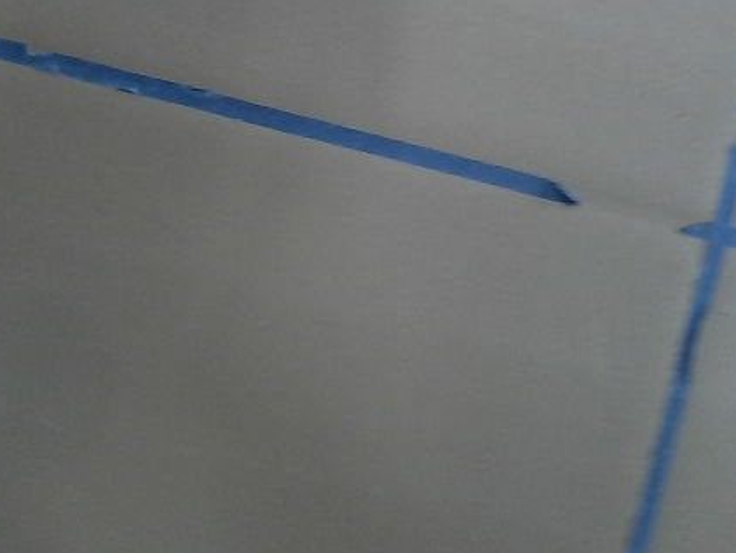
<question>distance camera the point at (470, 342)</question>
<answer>393 millimeters from the camera.</answer>
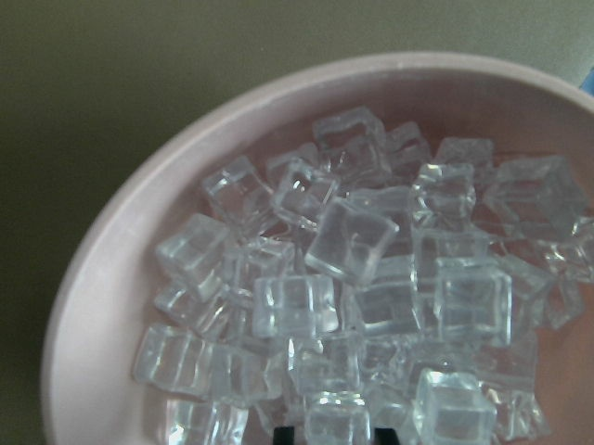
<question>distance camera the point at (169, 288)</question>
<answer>172 millimeters from the camera.</answer>
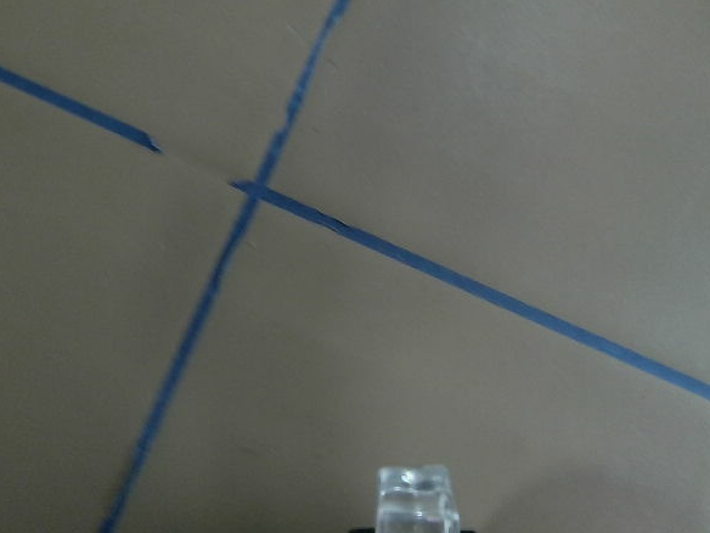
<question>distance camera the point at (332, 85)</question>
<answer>409 millimeters from the camera.</answer>
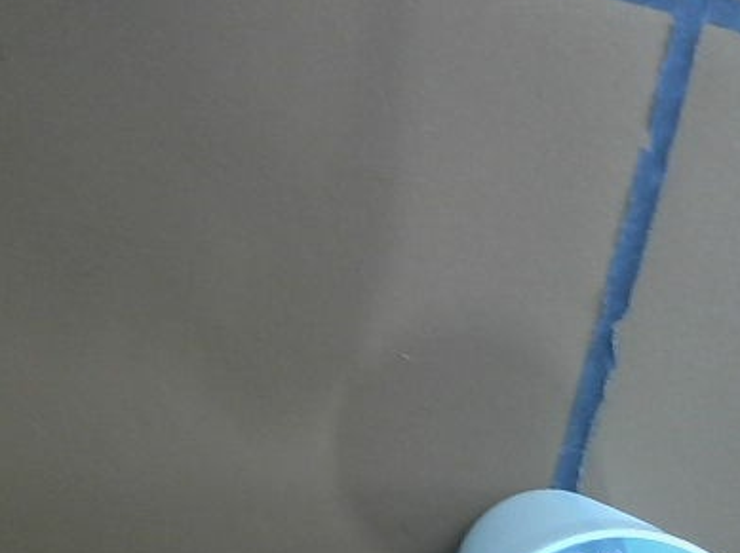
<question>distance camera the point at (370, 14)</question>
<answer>272 millimeters from the camera.</answer>
